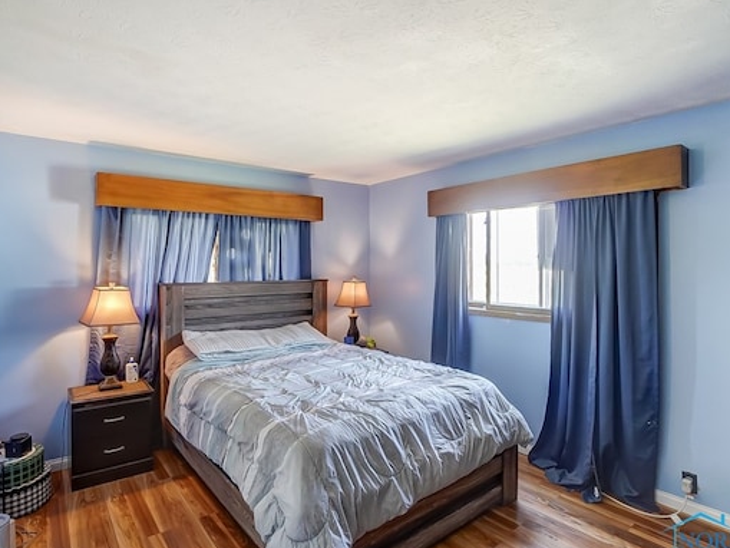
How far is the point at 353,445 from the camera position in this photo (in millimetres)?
1885

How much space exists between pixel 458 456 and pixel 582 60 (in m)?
2.05

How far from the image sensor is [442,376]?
273 centimetres

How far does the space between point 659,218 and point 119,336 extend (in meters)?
3.94

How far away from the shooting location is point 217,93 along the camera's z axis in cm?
226

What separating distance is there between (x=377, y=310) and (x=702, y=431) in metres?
2.99

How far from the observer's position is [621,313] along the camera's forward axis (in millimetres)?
2658

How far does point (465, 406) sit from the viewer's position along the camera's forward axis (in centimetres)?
241

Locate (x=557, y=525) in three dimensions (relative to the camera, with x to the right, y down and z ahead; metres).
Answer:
(1.11, 1.45, 2.37)

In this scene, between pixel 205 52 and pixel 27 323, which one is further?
pixel 27 323

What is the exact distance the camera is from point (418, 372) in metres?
2.87

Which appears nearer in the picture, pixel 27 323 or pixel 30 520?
pixel 30 520

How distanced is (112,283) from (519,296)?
3.28m

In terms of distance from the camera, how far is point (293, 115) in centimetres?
259

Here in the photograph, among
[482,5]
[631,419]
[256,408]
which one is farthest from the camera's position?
[631,419]

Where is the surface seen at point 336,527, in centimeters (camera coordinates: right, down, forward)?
(-12, 103, 168)

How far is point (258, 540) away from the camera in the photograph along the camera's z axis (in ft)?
6.61

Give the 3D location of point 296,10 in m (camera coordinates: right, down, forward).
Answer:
(-0.25, -0.96, 1.52)

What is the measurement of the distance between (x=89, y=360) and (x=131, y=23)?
8.36 feet

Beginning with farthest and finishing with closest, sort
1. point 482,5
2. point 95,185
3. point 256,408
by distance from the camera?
point 95,185, point 256,408, point 482,5

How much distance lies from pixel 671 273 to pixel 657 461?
3.88ft

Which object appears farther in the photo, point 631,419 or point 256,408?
point 631,419

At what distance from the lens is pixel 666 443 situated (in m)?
2.58
